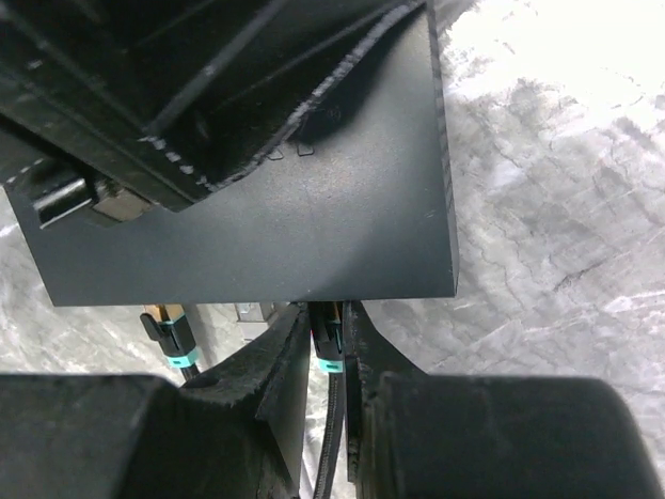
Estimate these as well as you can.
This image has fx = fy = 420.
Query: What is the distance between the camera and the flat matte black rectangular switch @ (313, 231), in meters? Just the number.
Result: 0.121
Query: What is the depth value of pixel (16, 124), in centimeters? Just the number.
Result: 6.2
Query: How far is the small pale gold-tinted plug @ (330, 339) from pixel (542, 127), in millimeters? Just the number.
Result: 93
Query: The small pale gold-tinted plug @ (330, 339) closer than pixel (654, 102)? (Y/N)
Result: N
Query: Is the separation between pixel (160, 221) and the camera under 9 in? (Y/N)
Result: Y
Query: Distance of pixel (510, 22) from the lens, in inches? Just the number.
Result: 4.3
